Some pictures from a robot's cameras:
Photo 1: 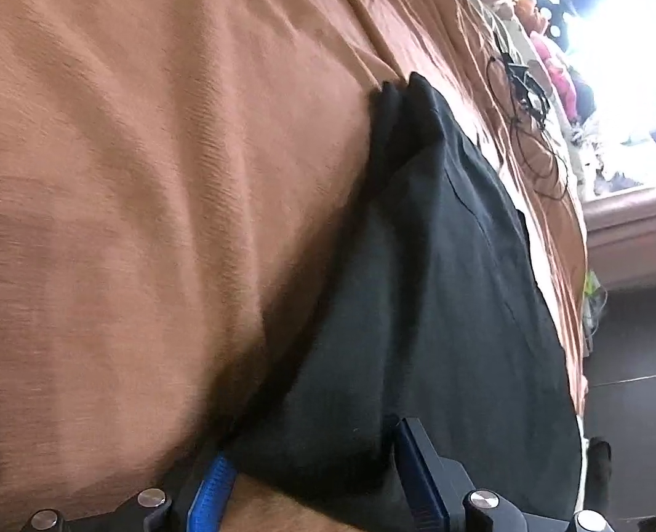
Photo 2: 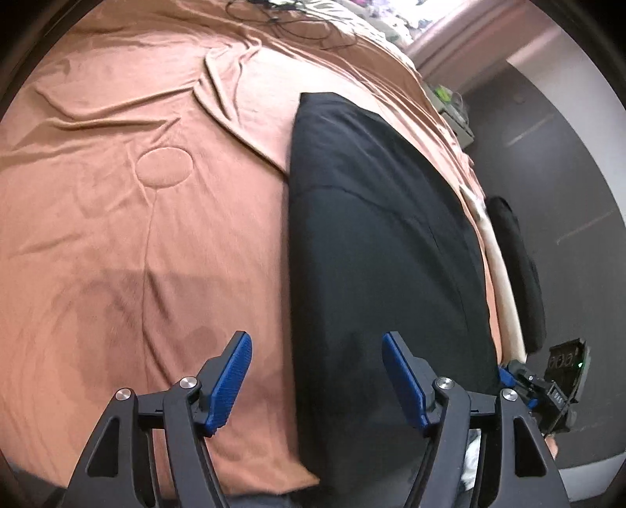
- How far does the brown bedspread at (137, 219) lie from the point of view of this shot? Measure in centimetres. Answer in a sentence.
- It's roughly 14.7 centimeters from the lens.
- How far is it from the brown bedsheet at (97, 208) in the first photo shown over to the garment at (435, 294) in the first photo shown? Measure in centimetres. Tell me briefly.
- Straight line: 14.1 centimeters.
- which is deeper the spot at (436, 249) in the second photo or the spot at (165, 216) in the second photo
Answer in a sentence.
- I think the spot at (436, 249) in the second photo.
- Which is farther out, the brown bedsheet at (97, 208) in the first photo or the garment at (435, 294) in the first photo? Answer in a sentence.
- The garment sits farther back.
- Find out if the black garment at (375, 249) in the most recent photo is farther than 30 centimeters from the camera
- nope
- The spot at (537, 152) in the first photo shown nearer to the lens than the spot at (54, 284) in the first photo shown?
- nope
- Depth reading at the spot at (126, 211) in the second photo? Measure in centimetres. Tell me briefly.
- About 14.3 centimeters from the camera.
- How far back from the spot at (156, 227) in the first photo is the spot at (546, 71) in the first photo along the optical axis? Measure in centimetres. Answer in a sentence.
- The gap is 122.9 centimeters.
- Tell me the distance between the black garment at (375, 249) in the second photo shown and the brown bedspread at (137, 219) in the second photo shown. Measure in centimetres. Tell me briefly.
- Estimated: 18.5 centimeters.
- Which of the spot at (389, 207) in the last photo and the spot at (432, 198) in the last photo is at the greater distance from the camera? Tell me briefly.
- The spot at (432, 198) in the last photo, by depth.
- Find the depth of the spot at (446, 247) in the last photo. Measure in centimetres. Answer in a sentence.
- It's roughly 22.9 centimeters from the lens.
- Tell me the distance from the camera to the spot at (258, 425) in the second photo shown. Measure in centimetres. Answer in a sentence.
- Its depth is about 14.1 centimeters.
